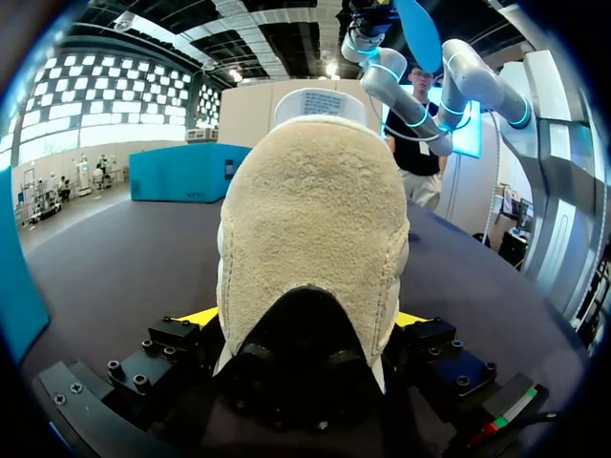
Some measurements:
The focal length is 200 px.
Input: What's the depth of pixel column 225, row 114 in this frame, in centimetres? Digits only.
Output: 226.7
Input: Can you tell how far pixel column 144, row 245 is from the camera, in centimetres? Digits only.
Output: 21.2
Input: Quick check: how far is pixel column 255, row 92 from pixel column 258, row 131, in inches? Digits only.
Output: 22.1
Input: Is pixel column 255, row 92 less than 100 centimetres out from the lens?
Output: no
